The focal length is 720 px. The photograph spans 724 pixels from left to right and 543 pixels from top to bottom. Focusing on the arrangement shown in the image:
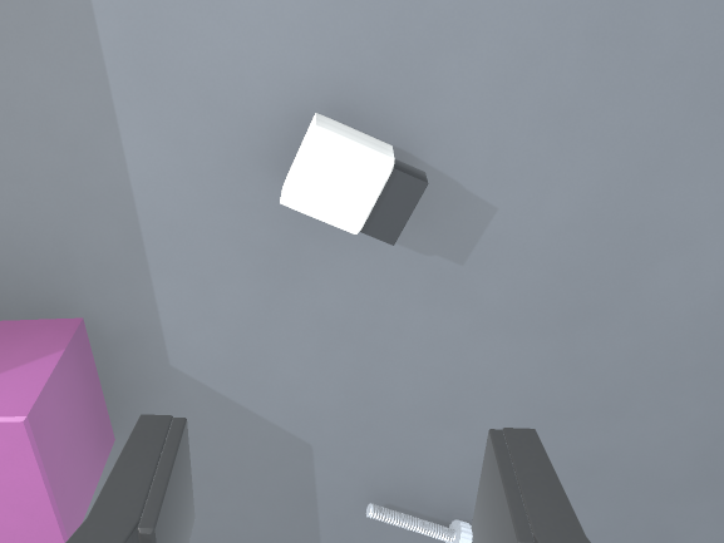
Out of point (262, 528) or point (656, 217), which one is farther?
point (262, 528)

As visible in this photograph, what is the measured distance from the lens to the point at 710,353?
275 mm

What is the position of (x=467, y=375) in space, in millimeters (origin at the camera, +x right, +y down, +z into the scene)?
(40, 40, 278)

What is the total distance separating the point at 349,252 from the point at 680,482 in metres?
0.177

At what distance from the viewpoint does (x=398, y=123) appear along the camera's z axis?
22.8 centimetres

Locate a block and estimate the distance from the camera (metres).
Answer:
[5,435], 0.216 metres

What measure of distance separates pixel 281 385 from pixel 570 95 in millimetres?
148

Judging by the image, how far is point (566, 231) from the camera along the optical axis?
248mm

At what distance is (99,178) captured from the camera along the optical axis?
0.234m

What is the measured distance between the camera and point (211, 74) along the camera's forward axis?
0.218 meters

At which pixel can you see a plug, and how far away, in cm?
[351,182], 21.8 cm

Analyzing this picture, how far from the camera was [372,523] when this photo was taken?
31.8 centimetres

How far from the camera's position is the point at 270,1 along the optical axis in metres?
0.208

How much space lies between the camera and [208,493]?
12.09 inches

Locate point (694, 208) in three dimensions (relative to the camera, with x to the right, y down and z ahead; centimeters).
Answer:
(11.1, -2.1, 24.5)

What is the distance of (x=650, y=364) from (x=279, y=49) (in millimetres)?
179

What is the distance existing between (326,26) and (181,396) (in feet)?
0.500

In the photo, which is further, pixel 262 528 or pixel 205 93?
pixel 262 528

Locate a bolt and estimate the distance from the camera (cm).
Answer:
(451, 534), 30.9 cm

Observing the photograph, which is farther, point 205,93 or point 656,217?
point 656,217
